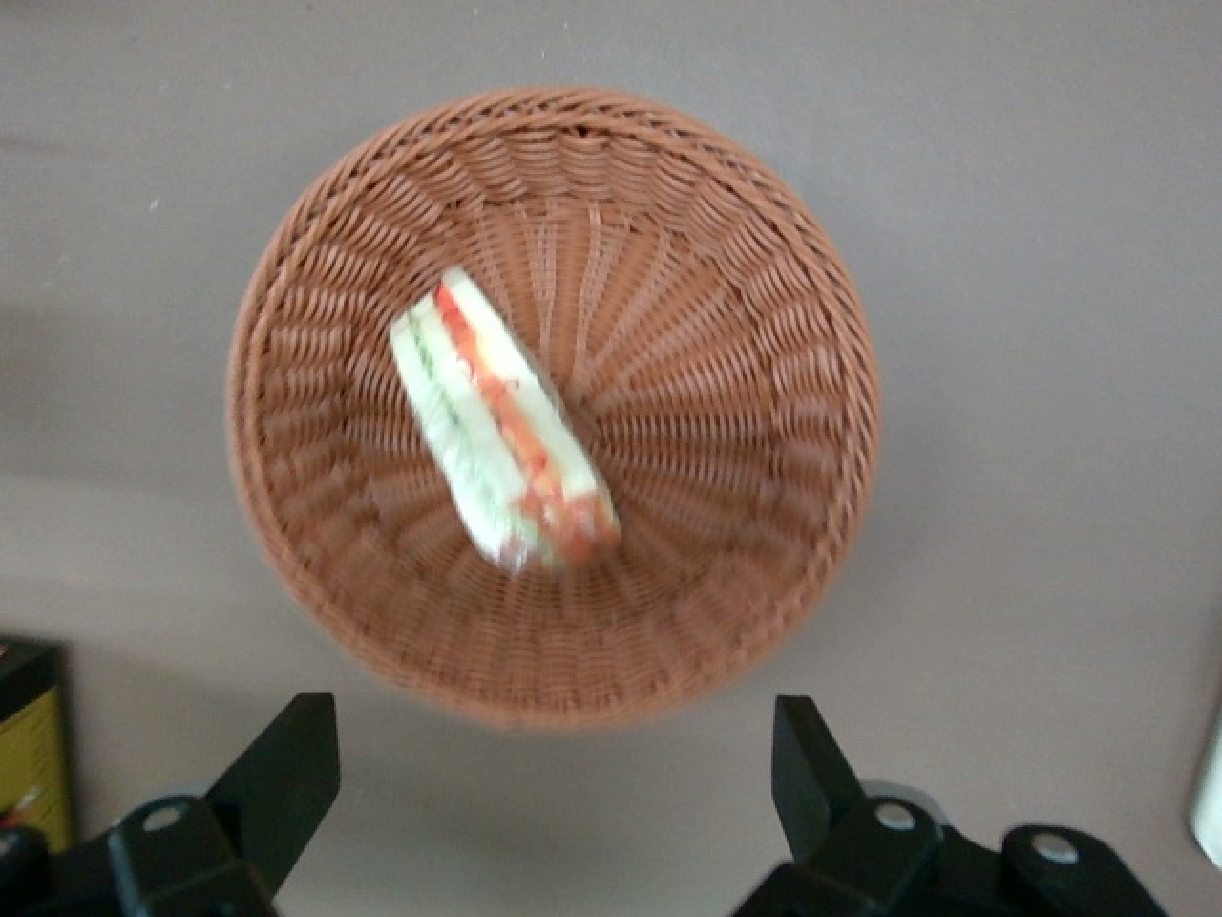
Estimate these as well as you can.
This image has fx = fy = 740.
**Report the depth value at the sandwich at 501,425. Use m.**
0.286 m.

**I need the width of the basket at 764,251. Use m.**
0.291 m.

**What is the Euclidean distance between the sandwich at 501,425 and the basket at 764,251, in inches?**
5.6 in.

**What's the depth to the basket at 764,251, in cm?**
32.9 cm.

